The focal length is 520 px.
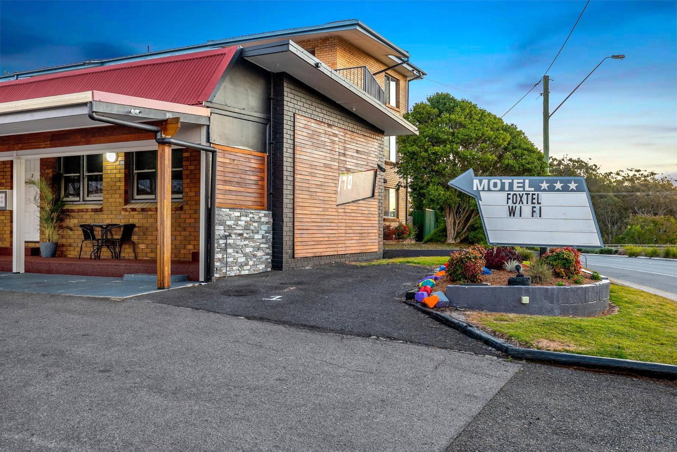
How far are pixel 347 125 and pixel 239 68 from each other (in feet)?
15.0

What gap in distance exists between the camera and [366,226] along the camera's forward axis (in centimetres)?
1655

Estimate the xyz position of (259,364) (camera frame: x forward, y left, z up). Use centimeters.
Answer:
(497, 75, -133)

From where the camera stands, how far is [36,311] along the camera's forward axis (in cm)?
721

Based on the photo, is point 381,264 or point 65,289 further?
point 381,264

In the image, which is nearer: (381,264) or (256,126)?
(256,126)

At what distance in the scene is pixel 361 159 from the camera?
1620 centimetres

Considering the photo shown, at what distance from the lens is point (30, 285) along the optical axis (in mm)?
9820

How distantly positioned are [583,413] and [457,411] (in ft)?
3.23

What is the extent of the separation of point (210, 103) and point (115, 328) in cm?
589

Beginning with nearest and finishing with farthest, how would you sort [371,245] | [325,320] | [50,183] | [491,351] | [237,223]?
1. [491,351]
2. [325,320]
3. [237,223]
4. [50,183]
5. [371,245]

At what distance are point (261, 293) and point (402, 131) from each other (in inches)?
422

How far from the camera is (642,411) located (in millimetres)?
4129

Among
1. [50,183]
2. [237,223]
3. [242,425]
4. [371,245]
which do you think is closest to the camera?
[242,425]

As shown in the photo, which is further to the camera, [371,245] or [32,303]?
[371,245]

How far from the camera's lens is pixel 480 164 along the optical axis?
87.8 ft

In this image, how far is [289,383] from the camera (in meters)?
4.45

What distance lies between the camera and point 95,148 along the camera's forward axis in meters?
11.5

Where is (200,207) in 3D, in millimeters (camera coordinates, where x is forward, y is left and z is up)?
(10539, 2798, 372)

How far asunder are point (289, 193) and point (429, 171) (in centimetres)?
1544

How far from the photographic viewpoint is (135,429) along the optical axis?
3.43 metres

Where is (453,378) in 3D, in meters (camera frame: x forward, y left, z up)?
(4.84, -1.08, -1.42)

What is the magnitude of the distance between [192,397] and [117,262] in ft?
27.8
